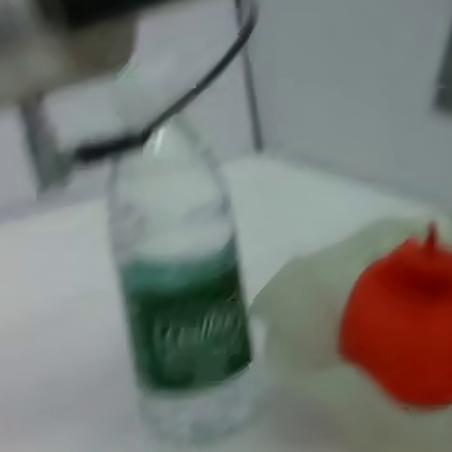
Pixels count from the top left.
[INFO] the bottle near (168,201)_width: 5.4 cm.
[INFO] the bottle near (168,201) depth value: 46.7 cm.
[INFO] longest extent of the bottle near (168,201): 15.4 cm.
